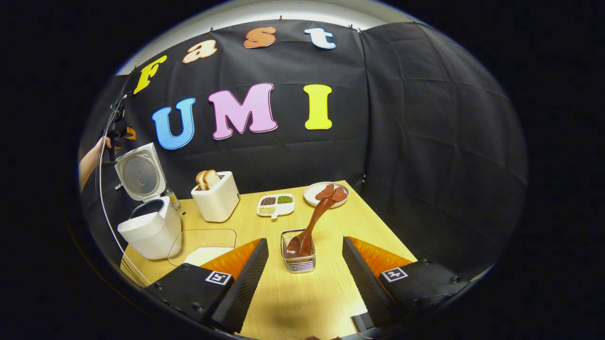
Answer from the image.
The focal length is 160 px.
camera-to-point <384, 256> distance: 8.9 centimetres
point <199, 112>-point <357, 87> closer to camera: Point <199, 112>
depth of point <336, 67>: 73.3 centimetres
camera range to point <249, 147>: 79.0 centimetres
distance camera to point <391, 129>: 77.6 centimetres
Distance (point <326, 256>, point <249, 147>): 70.0 centimetres
